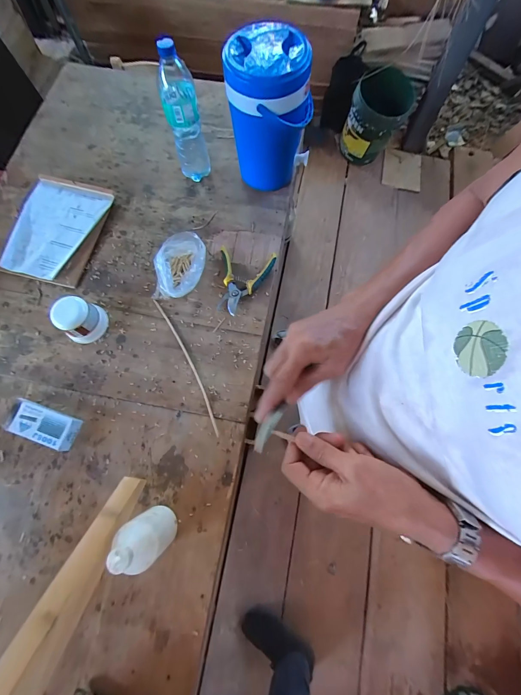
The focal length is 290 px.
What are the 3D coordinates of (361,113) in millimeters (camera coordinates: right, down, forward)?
(559, -1286, 1572)

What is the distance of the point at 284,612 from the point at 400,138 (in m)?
2.642

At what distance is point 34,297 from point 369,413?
2.631ft

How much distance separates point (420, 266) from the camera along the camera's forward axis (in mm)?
328

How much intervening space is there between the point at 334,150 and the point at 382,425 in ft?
6.905

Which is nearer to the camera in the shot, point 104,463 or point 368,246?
point 104,463

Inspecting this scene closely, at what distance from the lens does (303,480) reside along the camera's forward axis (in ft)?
0.900

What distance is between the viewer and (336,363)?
29.9cm

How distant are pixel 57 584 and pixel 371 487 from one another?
45.3 cm

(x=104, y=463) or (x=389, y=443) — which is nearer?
(x=389, y=443)

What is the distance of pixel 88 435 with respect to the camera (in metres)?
0.607

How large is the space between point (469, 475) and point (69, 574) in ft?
1.720

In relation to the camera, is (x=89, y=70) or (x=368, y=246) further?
(x=368, y=246)

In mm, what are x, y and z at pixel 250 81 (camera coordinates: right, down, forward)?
(-19, -502, 539)

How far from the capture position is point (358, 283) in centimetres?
161.3

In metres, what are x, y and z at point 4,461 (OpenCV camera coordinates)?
(-0.537, 0.239, 0.598)

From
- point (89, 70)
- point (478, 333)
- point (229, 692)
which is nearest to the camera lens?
point (478, 333)

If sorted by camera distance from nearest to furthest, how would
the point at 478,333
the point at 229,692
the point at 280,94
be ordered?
the point at 478,333 → the point at 280,94 → the point at 229,692

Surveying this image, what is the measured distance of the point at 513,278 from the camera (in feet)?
0.588

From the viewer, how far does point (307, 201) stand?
170.2 centimetres

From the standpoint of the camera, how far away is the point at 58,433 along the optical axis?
1.893ft

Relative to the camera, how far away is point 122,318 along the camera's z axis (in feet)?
2.228

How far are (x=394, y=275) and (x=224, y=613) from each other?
1349 millimetres
